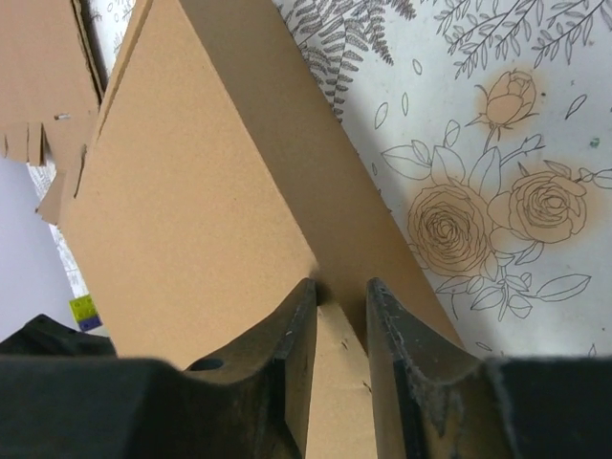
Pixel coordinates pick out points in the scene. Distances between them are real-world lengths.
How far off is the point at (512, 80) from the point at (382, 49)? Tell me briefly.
roughly 5.6 cm

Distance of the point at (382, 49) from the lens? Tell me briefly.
16.9 cm or so.

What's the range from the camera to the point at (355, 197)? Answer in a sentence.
It's roughly 17.9 cm from the lens.

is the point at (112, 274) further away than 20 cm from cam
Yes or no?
yes

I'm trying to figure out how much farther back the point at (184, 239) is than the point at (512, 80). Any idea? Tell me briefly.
Something like 8.3 cm.

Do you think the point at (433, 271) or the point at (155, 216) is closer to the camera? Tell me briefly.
Should be the point at (433, 271).

